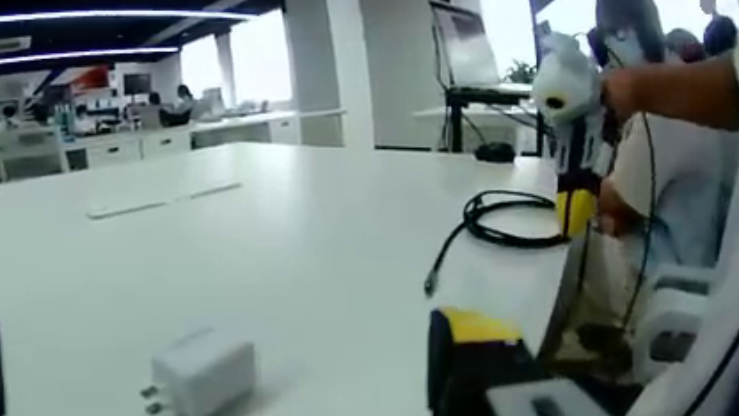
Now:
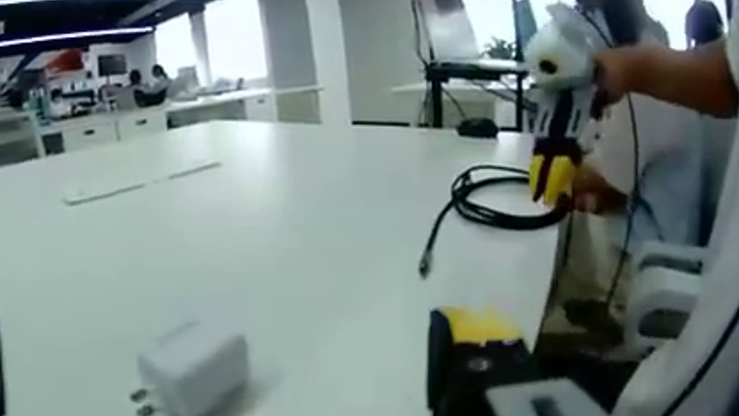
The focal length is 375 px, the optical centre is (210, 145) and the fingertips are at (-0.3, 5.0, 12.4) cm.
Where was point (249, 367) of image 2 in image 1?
[258, 374]
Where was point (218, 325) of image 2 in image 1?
[230, 332]
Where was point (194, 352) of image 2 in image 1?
[205, 355]
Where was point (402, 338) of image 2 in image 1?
[405, 352]
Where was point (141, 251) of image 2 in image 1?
[160, 265]
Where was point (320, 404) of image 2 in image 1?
[324, 411]
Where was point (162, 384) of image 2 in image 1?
[172, 384]
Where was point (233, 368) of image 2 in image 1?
[242, 374]
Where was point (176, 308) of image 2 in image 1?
[190, 318]
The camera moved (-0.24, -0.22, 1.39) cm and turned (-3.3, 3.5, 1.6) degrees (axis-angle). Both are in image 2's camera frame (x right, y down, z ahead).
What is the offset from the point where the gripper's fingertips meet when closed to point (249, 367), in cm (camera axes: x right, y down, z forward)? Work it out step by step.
Same point in image 1: (258, 374)
Lens distortion: too large to triangulate
Depth by eye ≈ 16.8 cm
Right of the camera ≈ 2.0 cm
Down from the camera ≈ 11.4 cm
From the fingertips = (right, down, depth) − fingertips = (2.0, 11.4, 16.8) − (-0.3, 5.0, 12.4) = (2.3, 6.4, 4.4) cm
If I closed now, would that point be between the fingertips? no
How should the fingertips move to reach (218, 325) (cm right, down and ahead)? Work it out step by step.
Same point in image 1: (230, 332)
Lens distortion: too large to triangulate
Depth by eye ≈ 17.3 cm
Right of the camera ≈ 0.4 cm
Down from the camera ≈ 9.0 cm
From the fingertips = (right, down, depth) − fingertips = (0.4, 9.0, 17.3) − (-0.3, 5.0, 12.4) = (0.7, 4.0, 4.9) cm
If I closed now, would that point be between the fingertips? no
